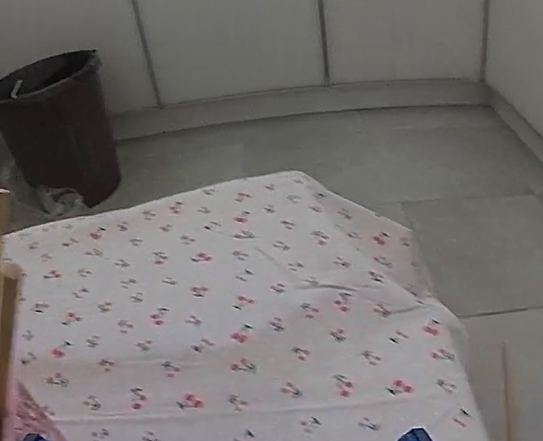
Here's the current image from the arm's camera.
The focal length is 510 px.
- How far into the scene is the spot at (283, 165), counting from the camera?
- 110.8 centimetres
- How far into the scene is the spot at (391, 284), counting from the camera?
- 42.5 centimetres
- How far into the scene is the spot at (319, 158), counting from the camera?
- 112.4 centimetres
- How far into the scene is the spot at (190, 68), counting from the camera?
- 116.9 centimetres
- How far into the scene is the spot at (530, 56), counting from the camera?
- 95.1 centimetres
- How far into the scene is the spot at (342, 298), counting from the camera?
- 41.4 centimetres
